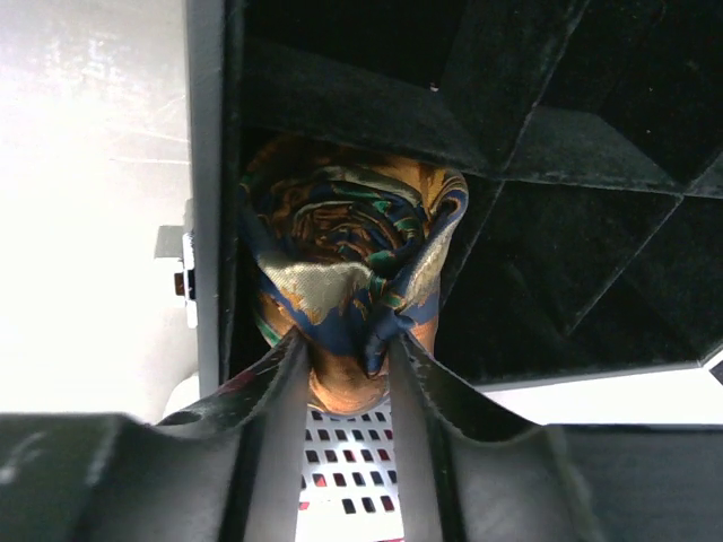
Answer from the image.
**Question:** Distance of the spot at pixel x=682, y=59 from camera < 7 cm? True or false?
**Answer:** false

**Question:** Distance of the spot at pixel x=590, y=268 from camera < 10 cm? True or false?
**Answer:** false

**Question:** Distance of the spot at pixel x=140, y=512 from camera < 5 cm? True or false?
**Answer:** true

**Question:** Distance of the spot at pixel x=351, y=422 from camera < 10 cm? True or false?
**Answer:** false

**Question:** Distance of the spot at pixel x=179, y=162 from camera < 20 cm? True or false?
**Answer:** true

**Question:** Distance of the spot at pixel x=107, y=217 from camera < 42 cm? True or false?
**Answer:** true

